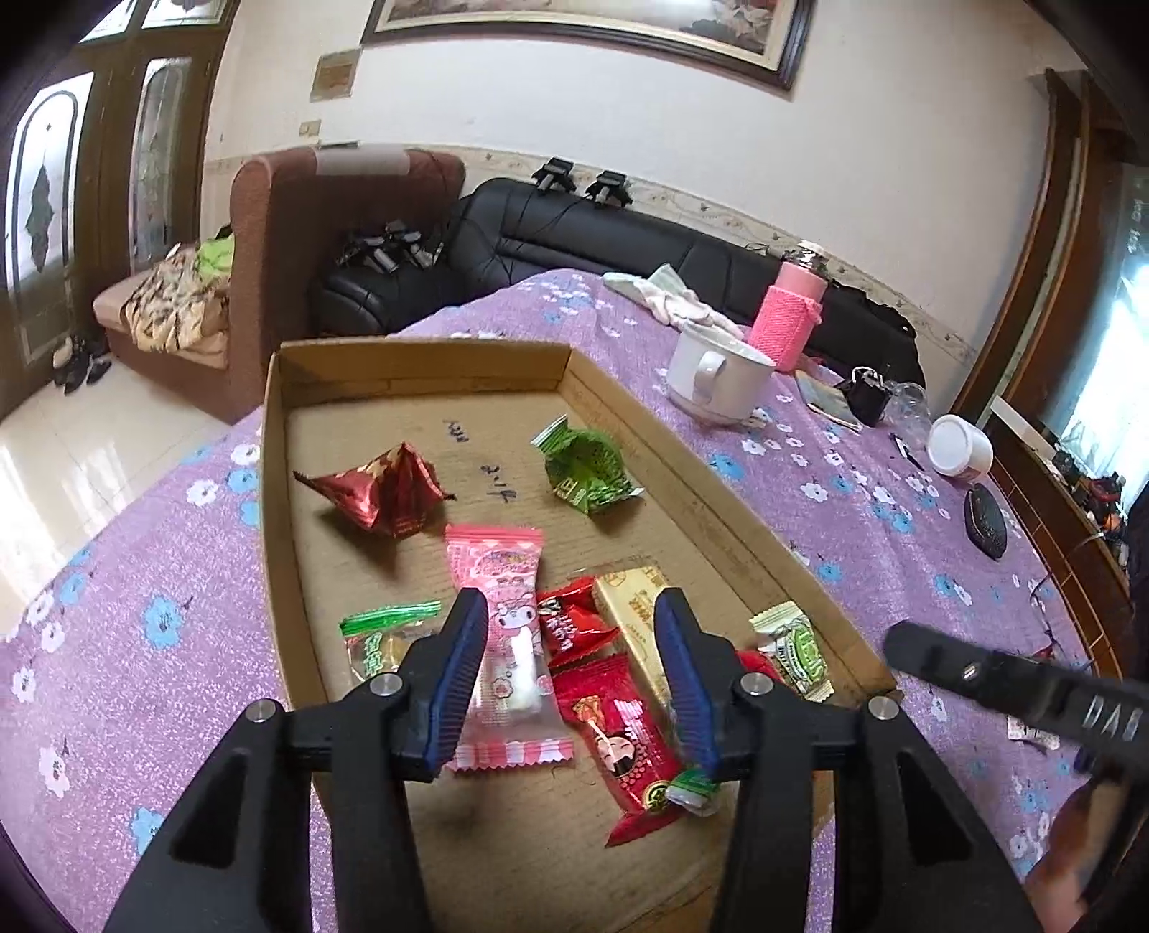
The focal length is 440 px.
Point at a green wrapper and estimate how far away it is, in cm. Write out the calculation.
Location: (586, 466)
Edge pixels: (554, 421), (607, 507)
Span in the image = sqrt((607 - 554)^2 + (507 - 421)^2) = 101 px
True span: about 5.2 cm
Depth = focal length * true span / span in the image = 440 * 5.2 / 101 = 22.7 cm
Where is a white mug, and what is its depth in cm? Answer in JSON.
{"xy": [712, 376], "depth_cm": 29.9}
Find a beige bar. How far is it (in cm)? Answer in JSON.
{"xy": [636, 611], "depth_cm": 17.3}
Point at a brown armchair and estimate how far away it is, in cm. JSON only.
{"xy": [288, 236], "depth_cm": 86.3}
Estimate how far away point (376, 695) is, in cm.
7.3
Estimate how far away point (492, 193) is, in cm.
135.7
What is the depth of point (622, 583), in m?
0.181
